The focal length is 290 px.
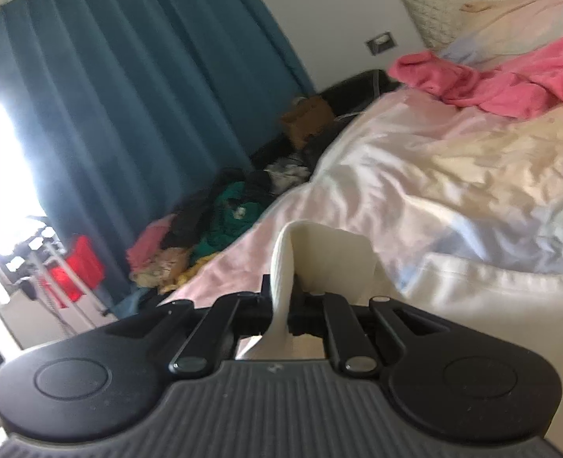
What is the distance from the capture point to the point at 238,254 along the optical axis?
0.524 m

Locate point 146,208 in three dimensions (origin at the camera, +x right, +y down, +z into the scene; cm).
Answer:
(-71.1, -10.1, 142.7)

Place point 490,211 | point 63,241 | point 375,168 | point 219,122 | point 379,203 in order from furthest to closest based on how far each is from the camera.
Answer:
point 219,122
point 63,241
point 375,168
point 379,203
point 490,211

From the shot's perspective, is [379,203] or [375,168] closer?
[379,203]

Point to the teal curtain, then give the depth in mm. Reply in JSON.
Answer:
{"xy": [134, 96], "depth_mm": 1303}

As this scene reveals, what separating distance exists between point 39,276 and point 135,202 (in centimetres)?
66.6

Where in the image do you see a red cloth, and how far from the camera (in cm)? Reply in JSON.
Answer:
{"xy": [79, 270], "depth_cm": 99.9}

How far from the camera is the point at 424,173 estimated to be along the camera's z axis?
44.3 cm

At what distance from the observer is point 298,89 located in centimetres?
174.0

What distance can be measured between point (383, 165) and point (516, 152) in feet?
0.831

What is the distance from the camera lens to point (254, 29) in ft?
5.077

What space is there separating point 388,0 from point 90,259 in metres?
1.768

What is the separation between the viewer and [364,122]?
0.650 meters

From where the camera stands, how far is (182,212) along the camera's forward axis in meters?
1.298

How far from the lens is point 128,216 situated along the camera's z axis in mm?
1386

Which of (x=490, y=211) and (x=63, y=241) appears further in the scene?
(x=63, y=241)

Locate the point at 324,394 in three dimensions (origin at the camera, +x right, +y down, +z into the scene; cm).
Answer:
(0.8, 3.3, 5.1)

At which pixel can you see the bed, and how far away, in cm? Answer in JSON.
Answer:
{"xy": [449, 171], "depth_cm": 42.1}

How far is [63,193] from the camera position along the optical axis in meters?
1.191

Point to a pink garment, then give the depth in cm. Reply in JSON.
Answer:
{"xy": [508, 85], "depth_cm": 41.4}

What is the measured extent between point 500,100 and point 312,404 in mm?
660
